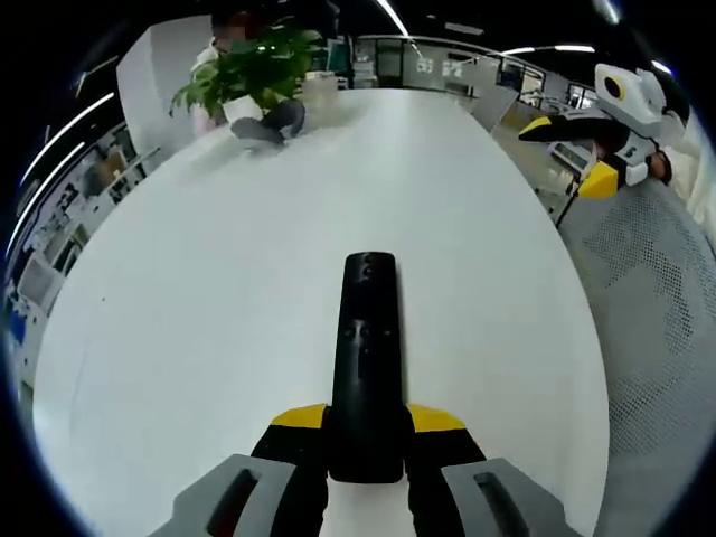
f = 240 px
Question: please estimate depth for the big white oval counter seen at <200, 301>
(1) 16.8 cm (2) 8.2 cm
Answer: (1) 16.8 cm

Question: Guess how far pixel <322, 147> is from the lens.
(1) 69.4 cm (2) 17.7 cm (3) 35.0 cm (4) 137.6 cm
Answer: (3) 35.0 cm

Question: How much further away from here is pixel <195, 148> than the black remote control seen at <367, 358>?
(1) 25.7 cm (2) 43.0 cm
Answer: (2) 43.0 cm

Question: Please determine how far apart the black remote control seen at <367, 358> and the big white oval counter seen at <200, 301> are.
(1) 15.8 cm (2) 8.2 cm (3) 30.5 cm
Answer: (1) 15.8 cm

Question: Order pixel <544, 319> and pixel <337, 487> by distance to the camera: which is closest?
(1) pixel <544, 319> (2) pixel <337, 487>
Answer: (2) pixel <337, 487>

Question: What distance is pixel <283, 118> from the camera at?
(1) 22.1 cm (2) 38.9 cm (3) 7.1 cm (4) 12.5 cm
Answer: (2) 38.9 cm

